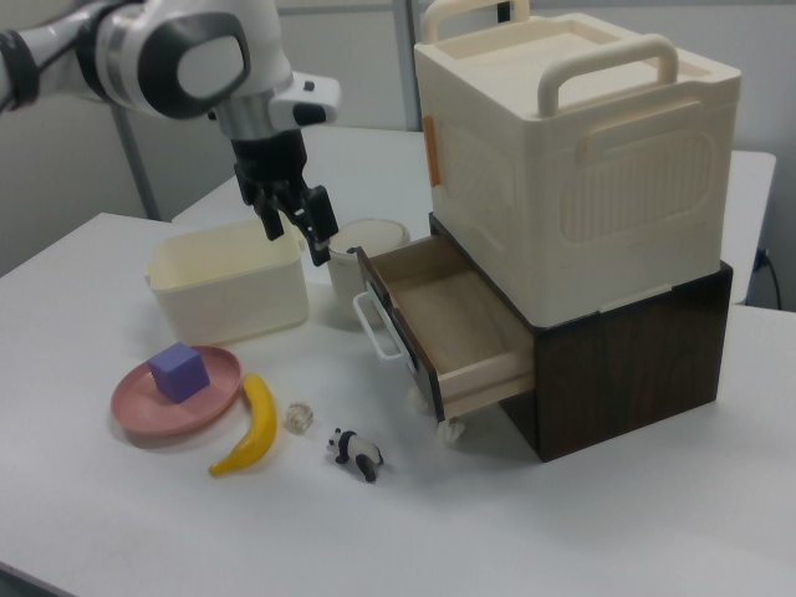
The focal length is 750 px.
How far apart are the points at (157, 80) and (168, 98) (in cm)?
1.9
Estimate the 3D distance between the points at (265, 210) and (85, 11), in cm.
29.5
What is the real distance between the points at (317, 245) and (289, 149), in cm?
11.4
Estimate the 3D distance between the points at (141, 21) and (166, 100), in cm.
6.8
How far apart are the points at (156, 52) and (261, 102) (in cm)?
13.0
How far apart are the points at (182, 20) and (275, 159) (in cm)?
18.0
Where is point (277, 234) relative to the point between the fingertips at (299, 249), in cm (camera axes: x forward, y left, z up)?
2.5, 2.9, 2.0
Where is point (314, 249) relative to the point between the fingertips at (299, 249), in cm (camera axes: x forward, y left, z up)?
-5.1, -2.4, -0.3
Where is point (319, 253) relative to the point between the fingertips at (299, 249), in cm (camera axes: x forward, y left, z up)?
-4.9, -2.9, -0.7
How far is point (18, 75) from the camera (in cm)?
65.8
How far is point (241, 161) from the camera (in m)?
0.804
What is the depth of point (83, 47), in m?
0.684
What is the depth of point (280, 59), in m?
0.750
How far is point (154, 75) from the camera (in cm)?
64.4
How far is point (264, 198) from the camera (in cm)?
86.1
